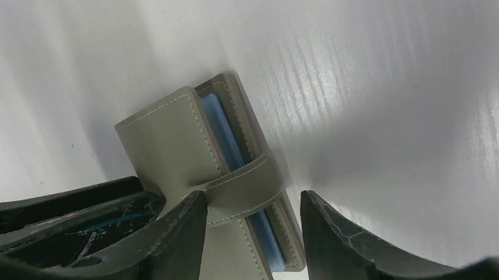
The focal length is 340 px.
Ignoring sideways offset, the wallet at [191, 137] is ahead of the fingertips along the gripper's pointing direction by 2.7 cm.
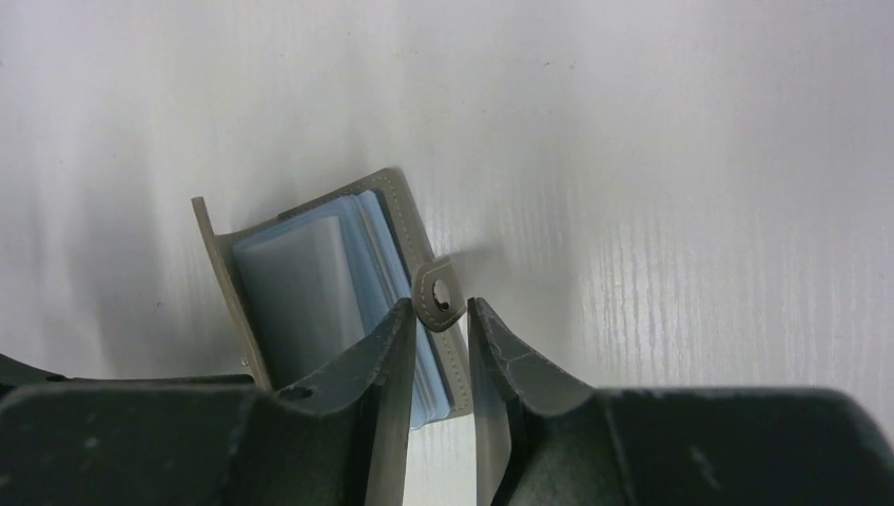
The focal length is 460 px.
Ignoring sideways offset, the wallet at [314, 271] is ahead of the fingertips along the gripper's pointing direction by 2.6 cm.
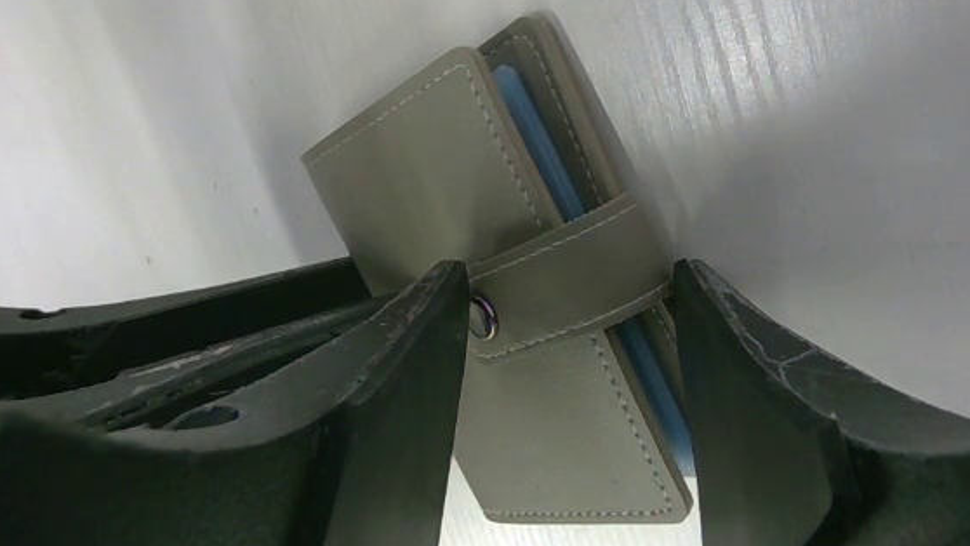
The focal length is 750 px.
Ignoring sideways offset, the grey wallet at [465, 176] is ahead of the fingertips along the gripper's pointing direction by 1.9 cm.
